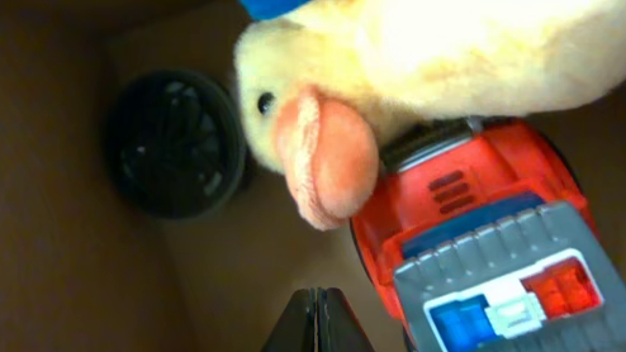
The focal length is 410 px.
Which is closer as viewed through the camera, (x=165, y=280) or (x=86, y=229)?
(x=86, y=229)

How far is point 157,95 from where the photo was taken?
0.459 feet

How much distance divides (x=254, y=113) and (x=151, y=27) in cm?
7.4

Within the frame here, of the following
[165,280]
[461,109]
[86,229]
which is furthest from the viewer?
[165,280]

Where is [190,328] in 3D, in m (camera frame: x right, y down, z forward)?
(-0.050, 0.063, 0.172)

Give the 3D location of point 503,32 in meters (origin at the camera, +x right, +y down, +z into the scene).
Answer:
(0.036, -0.027, 0.076)

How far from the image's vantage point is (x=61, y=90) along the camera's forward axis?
13.5 cm

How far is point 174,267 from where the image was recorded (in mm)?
170

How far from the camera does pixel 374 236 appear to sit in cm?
10.5

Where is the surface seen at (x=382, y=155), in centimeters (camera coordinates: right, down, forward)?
(1.9, -0.6, 11.2)

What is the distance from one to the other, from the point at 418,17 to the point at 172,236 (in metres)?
0.129

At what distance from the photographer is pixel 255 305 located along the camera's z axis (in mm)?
166

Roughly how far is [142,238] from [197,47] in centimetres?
7.7

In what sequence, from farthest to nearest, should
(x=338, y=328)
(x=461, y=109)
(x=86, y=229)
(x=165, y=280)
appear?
(x=165, y=280) → (x=86, y=229) → (x=461, y=109) → (x=338, y=328)

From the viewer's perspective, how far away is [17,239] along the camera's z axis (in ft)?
0.362

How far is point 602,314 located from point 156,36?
0.526ft

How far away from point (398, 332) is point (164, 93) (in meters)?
0.122

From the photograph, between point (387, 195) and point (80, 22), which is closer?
point (387, 195)

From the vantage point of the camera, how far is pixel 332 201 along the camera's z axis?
95 millimetres

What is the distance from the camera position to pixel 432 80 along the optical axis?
3.52 inches

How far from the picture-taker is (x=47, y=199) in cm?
12.2

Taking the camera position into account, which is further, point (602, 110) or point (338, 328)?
point (602, 110)
